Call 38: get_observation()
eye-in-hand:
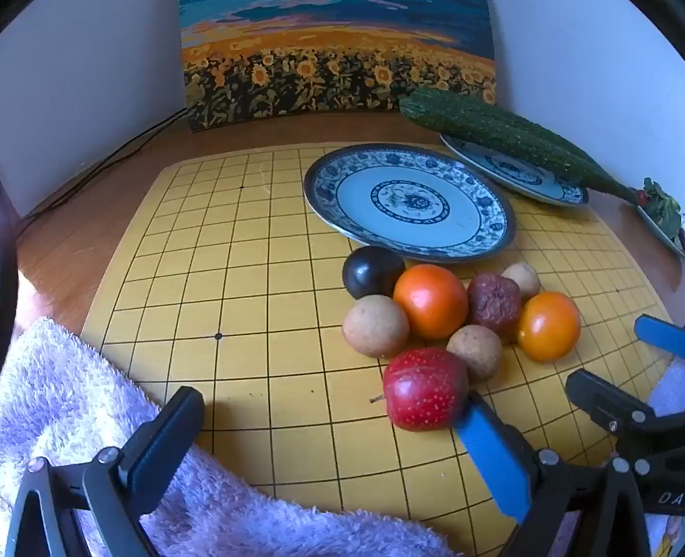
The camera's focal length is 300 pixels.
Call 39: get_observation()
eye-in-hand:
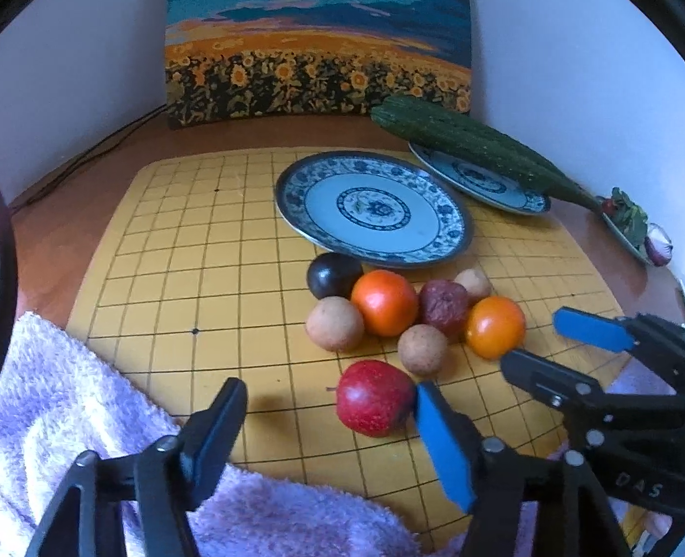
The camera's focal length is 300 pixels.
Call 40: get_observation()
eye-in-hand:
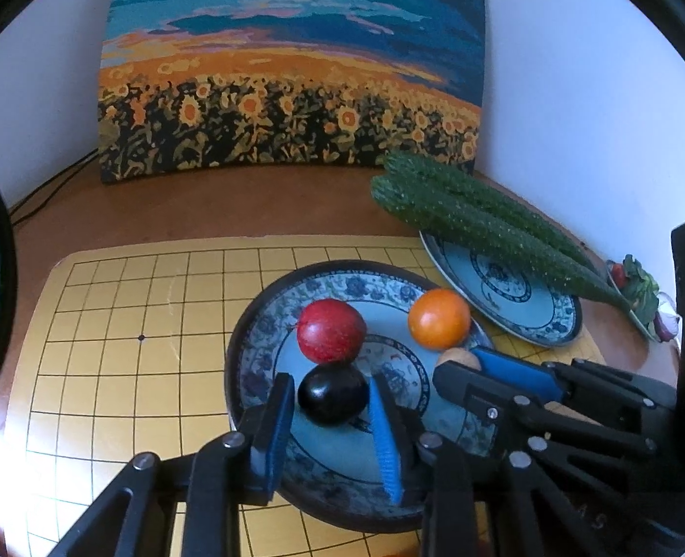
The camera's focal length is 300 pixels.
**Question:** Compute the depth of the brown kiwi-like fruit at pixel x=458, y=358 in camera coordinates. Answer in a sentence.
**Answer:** The depth of the brown kiwi-like fruit at pixel x=458, y=358 is 13.5 cm.

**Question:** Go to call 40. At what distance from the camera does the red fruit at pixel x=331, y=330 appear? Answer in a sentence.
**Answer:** The estimated depth of the red fruit at pixel x=331, y=330 from the camera is 12.7 cm.

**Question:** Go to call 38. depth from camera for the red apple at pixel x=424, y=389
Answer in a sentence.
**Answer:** Seen from the camera, the red apple at pixel x=424, y=389 lies at a depth of 8.8 cm.

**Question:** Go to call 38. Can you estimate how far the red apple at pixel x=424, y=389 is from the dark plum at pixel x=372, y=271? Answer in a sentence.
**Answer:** Taking depth into account, the dark plum at pixel x=372, y=271 and the red apple at pixel x=424, y=389 are 5.9 cm apart.

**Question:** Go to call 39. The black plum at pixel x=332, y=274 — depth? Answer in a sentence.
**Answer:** The distance from the camera to the black plum at pixel x=332, y=274 is 15.0 cm.

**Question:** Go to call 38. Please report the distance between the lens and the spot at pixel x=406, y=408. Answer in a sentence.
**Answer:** Looking through the camera, the spot at pixel x=406, y=408 is about 8.8 cm away.

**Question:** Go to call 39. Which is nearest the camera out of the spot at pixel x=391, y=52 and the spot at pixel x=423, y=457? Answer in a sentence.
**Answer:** Out of the spot at pixel x=391, y=52 and the spot at pixel x=423, y=457, closest to the camera is the spot at pixel x=423, y=457.

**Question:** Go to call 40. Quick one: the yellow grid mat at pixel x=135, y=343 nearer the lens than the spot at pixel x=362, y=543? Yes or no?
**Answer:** no

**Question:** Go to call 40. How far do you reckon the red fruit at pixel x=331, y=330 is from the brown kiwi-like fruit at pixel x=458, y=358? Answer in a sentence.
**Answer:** The Euclidean distance from the red fruit at pixel x=331, y=330 to the brown kiwi-like fruit at pixel x=458, y=358 measures 6.4 cm.

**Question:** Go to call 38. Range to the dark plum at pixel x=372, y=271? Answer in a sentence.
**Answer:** The camera depth at the dark plum at pixel x=372, y=271 is 13.2 cm.

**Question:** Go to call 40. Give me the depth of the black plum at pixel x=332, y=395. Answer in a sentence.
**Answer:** Along the camera's viewing axis, the black plum at pixel x=332, y=395 is 11.2 cm out.

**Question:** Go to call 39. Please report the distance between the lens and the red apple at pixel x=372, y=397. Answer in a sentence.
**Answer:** The camera is separated from the red apple at pixel x=372, y=397 by 10.4 cm.

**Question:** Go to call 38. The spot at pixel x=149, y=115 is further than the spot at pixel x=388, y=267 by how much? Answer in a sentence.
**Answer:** Compared with the spot at pixel x=388, y=267, the spot at pixel x=149, y=115 is farther from the lens by 21.2 cm.

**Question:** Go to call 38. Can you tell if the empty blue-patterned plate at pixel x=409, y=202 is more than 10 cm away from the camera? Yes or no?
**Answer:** yes

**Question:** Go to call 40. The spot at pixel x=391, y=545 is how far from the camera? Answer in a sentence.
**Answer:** From the look of it, the spot at pixel x=391, y=545 is 8.9 cm from the camera.

